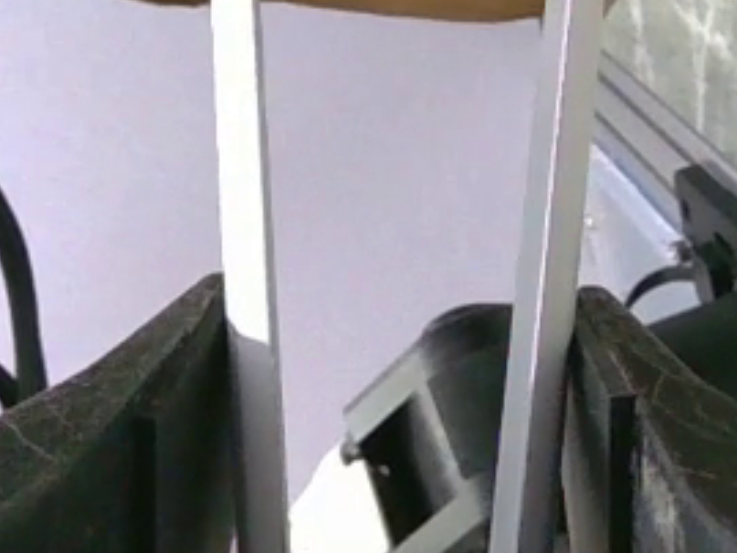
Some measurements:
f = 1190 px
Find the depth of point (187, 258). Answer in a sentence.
Point (187, 258) sits 65.5 centimeters from the camera.
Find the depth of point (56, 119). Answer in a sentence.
Point (56, 119) sits 60.7 centimeters from the camera.
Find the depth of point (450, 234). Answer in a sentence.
Point (450, 234) sits 68.2 centimeters from the camera.
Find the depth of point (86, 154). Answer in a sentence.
Point (86, 154) sits 61.8 centimeters from the camera.
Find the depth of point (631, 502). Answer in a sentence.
Point (631, 502) sits 10.1 centimeters from the camera.
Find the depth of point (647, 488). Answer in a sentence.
Point (647, 488) sits 9.3 centimeters from the camera.
